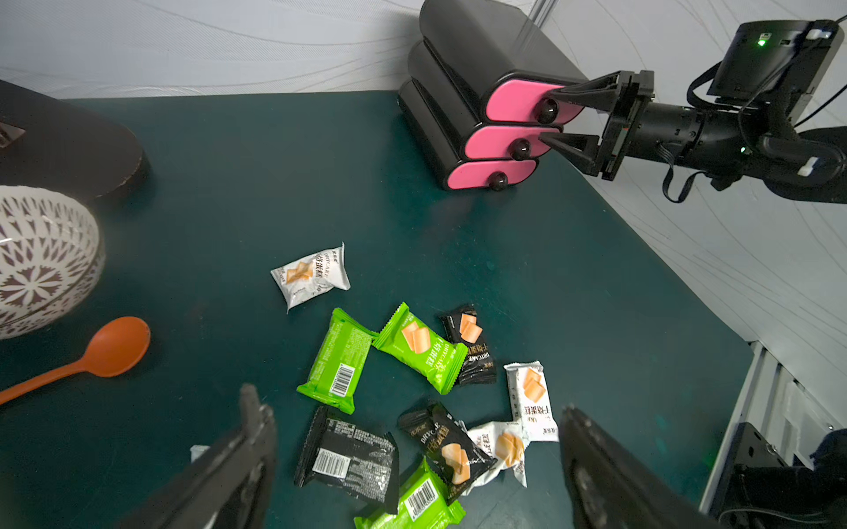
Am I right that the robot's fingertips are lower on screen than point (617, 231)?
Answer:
yes
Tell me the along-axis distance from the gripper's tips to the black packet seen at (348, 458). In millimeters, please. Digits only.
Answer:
80
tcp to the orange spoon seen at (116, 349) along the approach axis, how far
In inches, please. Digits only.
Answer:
4.3
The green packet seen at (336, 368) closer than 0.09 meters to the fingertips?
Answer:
no
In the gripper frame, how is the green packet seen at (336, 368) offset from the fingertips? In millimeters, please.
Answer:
75 left / 120 down / 136 forward
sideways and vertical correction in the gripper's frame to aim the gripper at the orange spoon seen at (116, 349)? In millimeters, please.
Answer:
230 left / 74 down
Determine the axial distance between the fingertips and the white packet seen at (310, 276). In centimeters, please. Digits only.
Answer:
19.8
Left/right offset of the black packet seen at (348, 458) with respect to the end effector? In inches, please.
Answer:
2.2 left
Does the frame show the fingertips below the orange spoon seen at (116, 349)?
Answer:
yes
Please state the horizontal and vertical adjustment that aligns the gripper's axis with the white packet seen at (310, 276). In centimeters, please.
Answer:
11.0 left / 6.6 down
